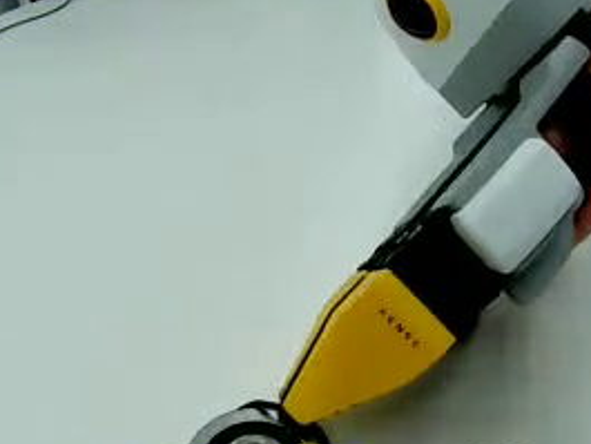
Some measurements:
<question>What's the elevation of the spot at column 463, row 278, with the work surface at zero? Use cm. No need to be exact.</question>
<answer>6 cm</answer>
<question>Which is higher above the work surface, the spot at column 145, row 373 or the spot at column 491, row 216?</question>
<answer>the spot at column 491, row 216</answer>
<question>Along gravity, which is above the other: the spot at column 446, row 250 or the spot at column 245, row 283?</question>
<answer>the spot at column 446, row 250</answer>
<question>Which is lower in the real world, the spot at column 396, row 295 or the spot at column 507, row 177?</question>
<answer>the spot at column 396, row 295</answer>
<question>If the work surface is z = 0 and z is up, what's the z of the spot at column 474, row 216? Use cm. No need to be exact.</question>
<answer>7 cm</answer>
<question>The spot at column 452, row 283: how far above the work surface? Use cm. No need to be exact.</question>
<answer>6 cm</answer>
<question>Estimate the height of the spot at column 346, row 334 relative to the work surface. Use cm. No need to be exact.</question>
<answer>4 cm</answer>
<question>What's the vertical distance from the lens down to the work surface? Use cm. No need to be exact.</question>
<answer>14 cm</answer>
